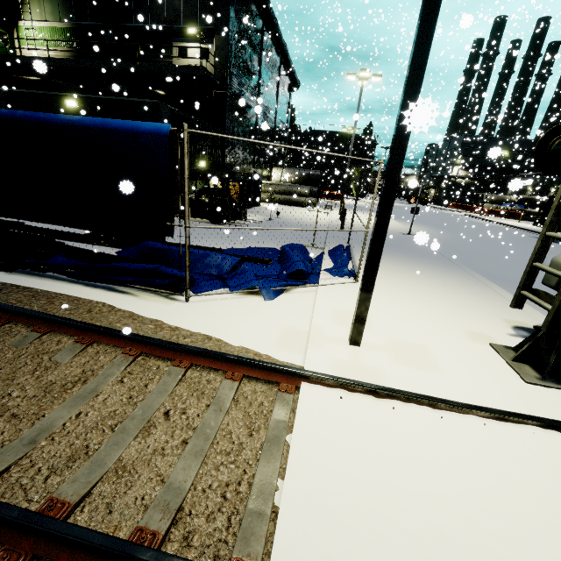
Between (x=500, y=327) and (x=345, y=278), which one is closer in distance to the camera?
(x=500, y=327)

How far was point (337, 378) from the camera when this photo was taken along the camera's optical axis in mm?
3527

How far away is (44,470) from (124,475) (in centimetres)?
66

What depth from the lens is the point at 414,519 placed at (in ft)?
7.27

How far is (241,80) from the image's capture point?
2145 centimetres

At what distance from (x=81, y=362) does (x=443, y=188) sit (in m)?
80.1

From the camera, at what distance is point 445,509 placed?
7.61 feet

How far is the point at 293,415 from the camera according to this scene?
3.25 metres

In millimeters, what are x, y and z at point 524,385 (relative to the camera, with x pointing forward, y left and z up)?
(4016, -3495, -1500)

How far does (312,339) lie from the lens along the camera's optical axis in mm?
4562

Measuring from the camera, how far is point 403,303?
645 centimetres

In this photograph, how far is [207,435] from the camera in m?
2.84

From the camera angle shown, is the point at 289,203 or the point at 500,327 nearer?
the point at 500,327

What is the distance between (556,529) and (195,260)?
7.05m

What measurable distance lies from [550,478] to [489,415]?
71cm

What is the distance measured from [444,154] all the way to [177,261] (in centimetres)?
8108

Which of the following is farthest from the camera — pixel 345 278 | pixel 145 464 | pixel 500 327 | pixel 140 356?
pixel 345 278

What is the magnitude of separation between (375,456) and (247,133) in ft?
87.8

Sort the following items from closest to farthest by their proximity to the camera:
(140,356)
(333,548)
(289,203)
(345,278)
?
(333,548) → (140,356) → (345,278) → (289,203)

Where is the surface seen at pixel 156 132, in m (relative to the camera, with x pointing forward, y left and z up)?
(4.59, 2.03, 2.42)

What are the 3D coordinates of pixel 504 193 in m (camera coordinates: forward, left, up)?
(58.44, -46.66, 18.17)

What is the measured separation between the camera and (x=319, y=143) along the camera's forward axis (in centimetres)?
5753
